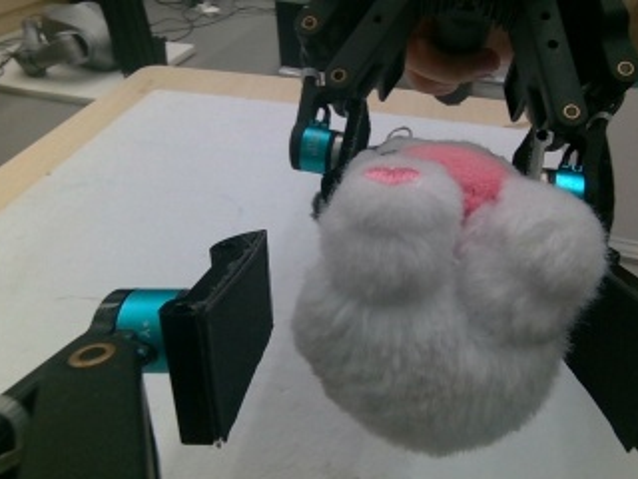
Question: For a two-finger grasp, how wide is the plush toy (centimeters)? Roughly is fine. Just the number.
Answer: 3

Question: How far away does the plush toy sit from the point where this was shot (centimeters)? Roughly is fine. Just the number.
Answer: 5

